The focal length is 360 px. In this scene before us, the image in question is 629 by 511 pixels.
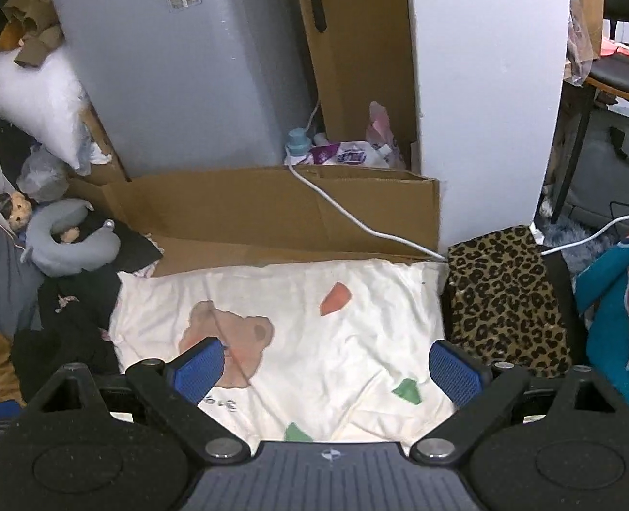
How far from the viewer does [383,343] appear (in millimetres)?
653

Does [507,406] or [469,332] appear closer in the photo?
[507,406]

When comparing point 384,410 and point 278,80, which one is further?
point 278,80

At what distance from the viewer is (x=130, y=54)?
0.63 metres

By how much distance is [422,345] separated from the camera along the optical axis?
629 millimetres

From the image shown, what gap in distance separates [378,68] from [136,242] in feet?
2.68

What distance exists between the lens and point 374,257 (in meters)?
0.80

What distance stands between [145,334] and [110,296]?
0.476 feet

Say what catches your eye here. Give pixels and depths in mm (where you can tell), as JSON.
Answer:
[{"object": "grey appliance", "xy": [181, 56], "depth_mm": 624}, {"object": "white cable", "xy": [361, 225]}, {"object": "folded leopard-print garment", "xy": [505, 297], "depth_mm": 566}, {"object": "grey neck pillow", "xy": [70, 240]}]

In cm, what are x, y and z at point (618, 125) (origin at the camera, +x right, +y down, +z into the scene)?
(70.8, -30.9, 57.3)

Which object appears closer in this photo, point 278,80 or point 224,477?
point 224,477

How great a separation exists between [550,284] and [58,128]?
3.859 ft

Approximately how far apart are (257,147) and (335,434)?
1.993 ft

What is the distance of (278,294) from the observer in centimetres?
78.3

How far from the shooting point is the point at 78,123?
743 mm

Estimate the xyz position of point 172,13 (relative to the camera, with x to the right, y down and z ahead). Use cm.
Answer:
(-28.7, -47.4, 54.9)

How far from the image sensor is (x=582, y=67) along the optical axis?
1.433ft

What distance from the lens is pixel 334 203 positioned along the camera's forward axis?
70.6 centimetres
